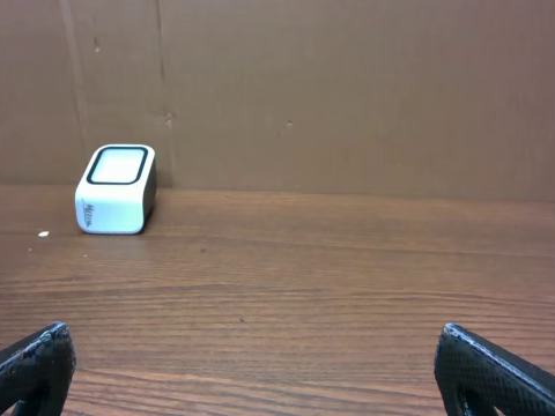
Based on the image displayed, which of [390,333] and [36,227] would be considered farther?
[36,227]

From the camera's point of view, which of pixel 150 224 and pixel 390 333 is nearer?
pixel 390 333

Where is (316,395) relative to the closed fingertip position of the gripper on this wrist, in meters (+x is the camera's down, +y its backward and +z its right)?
(0.110, -0.195, 0.036)

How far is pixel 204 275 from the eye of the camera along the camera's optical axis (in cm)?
41.9

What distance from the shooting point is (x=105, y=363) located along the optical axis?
11.92 inches

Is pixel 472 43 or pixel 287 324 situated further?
pixel 472 43

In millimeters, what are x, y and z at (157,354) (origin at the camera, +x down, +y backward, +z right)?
(126, -315, -103)

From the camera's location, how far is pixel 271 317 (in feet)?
1.198

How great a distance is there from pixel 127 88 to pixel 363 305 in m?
0.469

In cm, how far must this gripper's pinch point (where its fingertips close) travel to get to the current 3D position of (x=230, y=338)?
25.8

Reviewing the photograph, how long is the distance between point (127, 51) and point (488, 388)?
0.606m

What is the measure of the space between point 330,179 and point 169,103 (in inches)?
11.40

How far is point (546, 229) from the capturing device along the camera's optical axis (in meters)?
0.560

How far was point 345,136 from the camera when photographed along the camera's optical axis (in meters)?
0.606

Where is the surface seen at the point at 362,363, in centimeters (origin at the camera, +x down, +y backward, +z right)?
(13.1, -32.1, 7.1)

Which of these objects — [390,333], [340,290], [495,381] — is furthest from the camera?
[340,290]

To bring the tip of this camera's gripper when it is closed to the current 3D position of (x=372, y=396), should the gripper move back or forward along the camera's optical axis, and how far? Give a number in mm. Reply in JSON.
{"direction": "forward", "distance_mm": 198}

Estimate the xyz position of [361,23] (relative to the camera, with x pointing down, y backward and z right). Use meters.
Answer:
(-0.260, -0.534, 0.117)

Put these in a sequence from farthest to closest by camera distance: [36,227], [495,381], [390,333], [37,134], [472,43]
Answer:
1. [37,134]
2. [472,43]
3. [36,227]
4. [390,333]
5. [495,381]

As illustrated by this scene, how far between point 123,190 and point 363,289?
320mm

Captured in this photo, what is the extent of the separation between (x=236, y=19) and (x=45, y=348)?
1.780 ft

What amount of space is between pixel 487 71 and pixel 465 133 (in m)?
0.093

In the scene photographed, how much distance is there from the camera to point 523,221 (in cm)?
58.0

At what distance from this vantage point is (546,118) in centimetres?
59.3

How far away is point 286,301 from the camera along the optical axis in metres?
0.388

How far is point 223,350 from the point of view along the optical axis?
1.062 feet

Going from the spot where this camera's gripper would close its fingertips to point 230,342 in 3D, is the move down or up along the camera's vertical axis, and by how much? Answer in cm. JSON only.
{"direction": "down", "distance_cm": 8.6}
